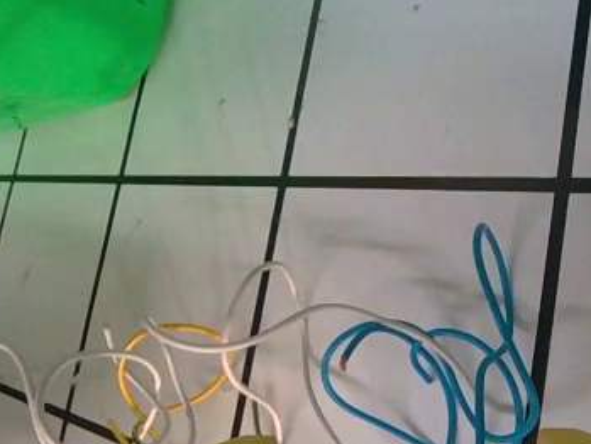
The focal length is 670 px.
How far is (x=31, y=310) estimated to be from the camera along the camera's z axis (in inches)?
12.92

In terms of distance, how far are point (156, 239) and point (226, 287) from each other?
0.048 metres

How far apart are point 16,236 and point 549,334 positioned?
281 mm

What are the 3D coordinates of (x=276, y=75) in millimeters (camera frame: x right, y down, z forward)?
(-6, -53, 246)

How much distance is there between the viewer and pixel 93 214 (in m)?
0.309

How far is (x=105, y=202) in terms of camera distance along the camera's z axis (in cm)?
30.5

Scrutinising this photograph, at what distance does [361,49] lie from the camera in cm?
21.9

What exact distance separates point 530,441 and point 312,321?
0.256 ft

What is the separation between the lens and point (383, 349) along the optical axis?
0.617ft

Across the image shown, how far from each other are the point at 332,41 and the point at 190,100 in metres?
0.074

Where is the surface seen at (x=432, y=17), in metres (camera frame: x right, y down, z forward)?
(0.042, -0.063, 0.201)

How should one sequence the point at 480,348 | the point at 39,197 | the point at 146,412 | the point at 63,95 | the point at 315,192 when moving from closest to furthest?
the point at 480,348
the point at 315,192
the point at 146,412
the point at 63,95
the point at 39,197

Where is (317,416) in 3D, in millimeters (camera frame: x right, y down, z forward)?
(7, 57, 198)

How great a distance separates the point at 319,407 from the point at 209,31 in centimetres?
16.1

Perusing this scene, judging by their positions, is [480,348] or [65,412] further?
[65,412]

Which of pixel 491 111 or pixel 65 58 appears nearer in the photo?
pixel 491 111

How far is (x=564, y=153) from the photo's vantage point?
162mm

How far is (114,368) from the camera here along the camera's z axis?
274 millimetres

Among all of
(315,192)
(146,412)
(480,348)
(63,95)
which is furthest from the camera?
(63,95)

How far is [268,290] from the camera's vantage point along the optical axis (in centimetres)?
22.5

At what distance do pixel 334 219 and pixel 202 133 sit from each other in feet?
0.268

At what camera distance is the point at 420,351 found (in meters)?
0.174
